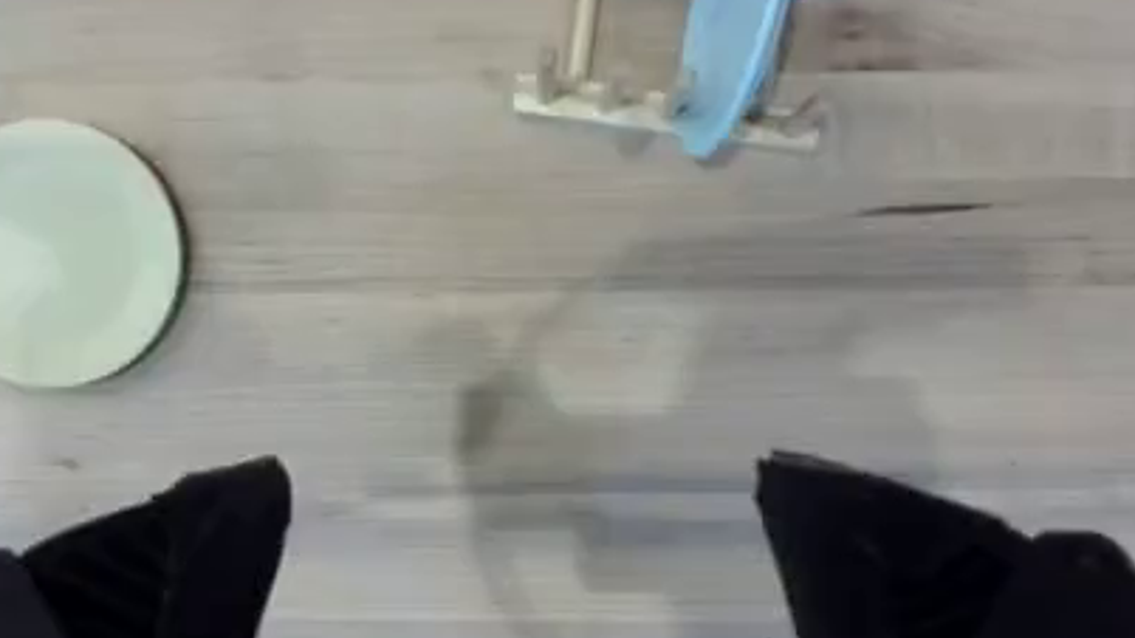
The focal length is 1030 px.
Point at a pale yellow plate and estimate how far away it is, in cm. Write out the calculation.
Location: (52, 249)
Opposite edges: (52, 119), (52, 388)
Apparent span = 388 − 119 = 269 px
Physical span ≈ 11.7 cm
Depth = focal length × physical span ÷ apparent span = 1030 × 11.7 ÷ 269 = 44.8 cm
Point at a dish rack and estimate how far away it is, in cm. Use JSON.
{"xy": [622, 26], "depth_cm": 43.6}
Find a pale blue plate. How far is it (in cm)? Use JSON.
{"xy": [746, 26], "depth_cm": 34.1}
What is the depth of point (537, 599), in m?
0.46
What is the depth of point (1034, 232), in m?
0.44
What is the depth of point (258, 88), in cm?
44.6
